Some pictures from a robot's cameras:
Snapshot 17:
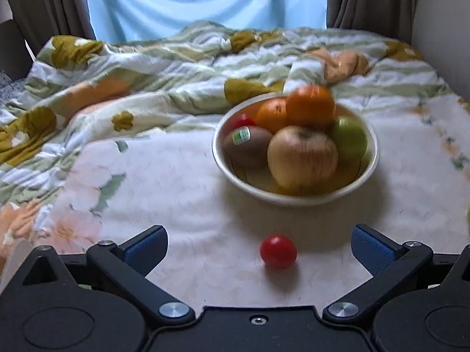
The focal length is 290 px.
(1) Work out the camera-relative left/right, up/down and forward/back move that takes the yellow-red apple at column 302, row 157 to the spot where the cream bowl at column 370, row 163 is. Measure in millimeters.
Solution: 82 mm right, 5 mm down, 31 mm forward
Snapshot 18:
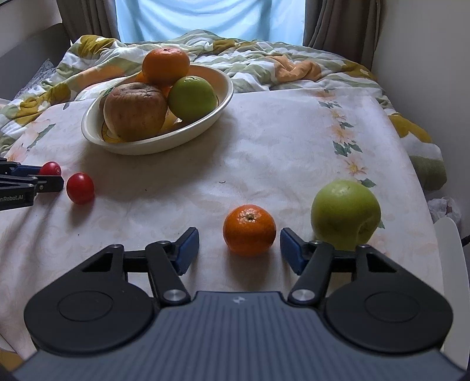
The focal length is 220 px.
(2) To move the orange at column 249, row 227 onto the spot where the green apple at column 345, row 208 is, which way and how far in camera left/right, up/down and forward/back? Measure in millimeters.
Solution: 61 mm right, 12 mm up, 10 mm back
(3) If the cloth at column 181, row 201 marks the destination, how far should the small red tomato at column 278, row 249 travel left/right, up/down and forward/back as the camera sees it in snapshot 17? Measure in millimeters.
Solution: 104 mm left, 32 mm up, 73 mm forward
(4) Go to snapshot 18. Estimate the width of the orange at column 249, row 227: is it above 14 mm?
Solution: Yes
